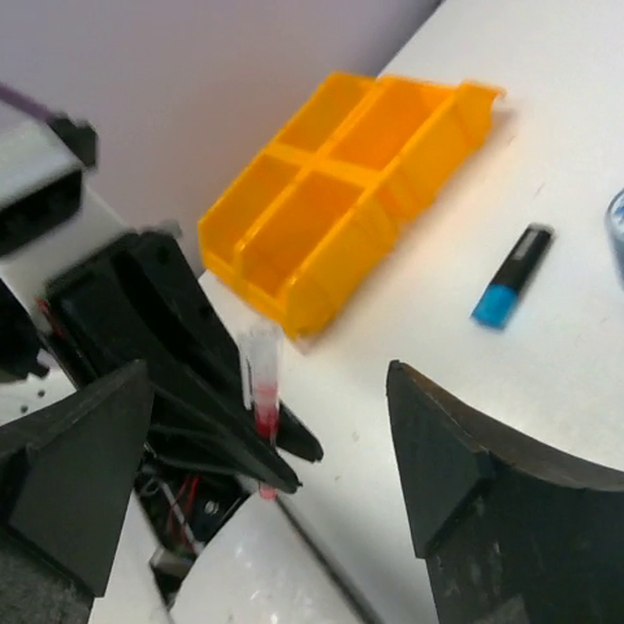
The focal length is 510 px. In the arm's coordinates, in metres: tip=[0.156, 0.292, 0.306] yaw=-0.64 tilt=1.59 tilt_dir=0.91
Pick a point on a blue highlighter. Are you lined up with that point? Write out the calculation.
Blue highlighter: at (499, 299)
Where the gripper would land if lowered straight down: (540, 582)
Error right in the image ≈ 0.038 m, ignoring height (the point only appears left of the landing spot because of the viewpoint)
Error up in the image ≈ 0.212 m
Image right, in the arm's axes = (cos(yaw), sin(yaw)) = (cos(-0.64), sin(-0.64)) = (0.802, -0.597)
Image up, in the arm's axes = (-sin(yaw), cos(yaw)) = (0.597, 0.802)
Move = error right × image right + error up × image up = 0.038 × (0.802, -0.597) + 0.212 × (0.597, 0.802) = (0.157, 0.147) m
Target = tip + move = (0.156, 0.292) + (0.157, 0.147) = (0.313, 0.439) m
Distance to move = √(0.157² + 0.147²) = 0.215 m
Lined up (within 0.02 m)? 0.215 ≥ 0.02, so no
